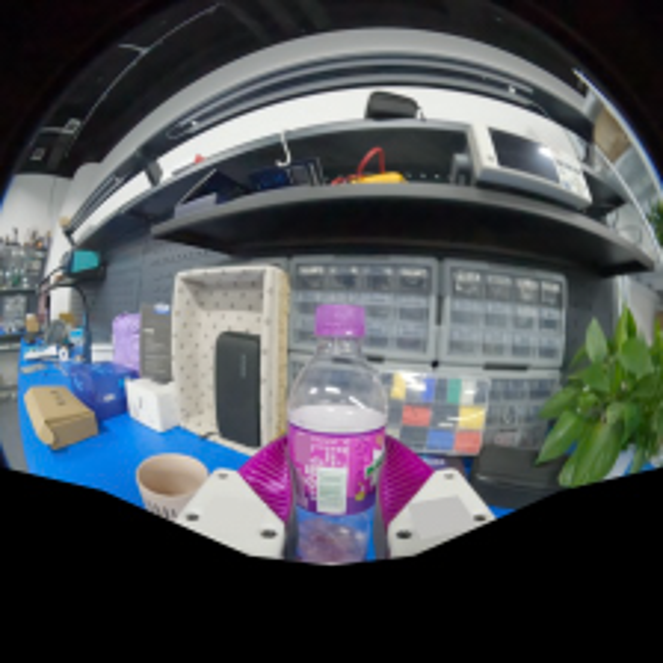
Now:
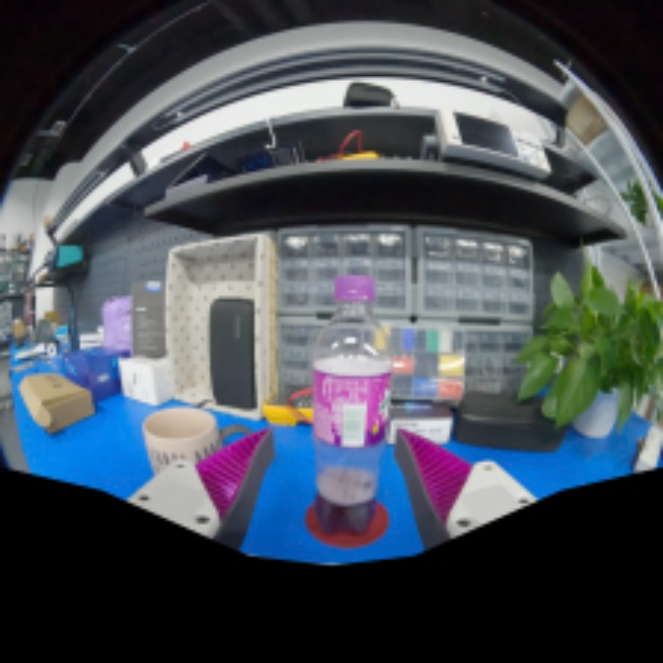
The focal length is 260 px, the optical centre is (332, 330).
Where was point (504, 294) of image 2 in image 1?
[534, 337]
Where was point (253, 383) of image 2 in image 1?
[258, 423]
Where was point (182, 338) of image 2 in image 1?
[188, 366]
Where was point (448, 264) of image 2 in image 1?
[477, 304]
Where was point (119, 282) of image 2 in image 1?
[134, 294]
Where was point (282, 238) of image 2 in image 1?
[296, 267]
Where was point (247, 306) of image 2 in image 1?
[253, 343]
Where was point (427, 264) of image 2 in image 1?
[454, 304]
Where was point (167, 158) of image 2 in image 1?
[179, 171]
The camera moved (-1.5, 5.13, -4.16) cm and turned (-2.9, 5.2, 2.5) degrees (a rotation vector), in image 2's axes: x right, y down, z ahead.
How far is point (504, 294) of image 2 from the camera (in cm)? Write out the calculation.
Same point in image 1: (534, 337)
Lens distortion: too large to triangulate
Depth by eye ≈ 43.9 cm
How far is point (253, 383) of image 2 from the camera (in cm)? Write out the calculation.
Same point in image 1: (258, 423)
Lens distortion: too large to triangulate
Depth by eye ≈ 46.8 cm
